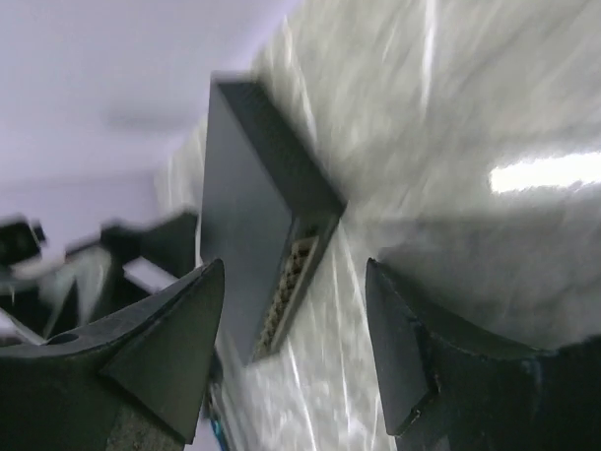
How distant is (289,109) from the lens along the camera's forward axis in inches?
7.31

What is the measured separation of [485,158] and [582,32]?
1.29 inches

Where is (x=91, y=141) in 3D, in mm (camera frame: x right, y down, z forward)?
(-201, -81, 372)

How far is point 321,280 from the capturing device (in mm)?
191

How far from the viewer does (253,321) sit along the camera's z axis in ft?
0.716

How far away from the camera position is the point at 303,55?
0.164 m

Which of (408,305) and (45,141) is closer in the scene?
(408,305)

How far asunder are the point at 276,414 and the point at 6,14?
0.294m

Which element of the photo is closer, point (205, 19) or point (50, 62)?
point (205, 19)

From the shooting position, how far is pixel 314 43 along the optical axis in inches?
6.12

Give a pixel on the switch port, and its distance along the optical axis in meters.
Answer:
(292, 278), 0.185 meters

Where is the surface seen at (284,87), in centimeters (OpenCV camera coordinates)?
(-0.8, -6.6, 18.5)

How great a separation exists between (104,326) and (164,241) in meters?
0.275

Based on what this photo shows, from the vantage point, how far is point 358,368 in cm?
17.7

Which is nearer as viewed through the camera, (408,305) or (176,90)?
(408,305)

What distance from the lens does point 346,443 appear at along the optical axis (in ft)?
0.665

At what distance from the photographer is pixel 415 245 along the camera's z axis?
0.128 meters

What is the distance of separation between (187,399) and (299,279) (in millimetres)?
91
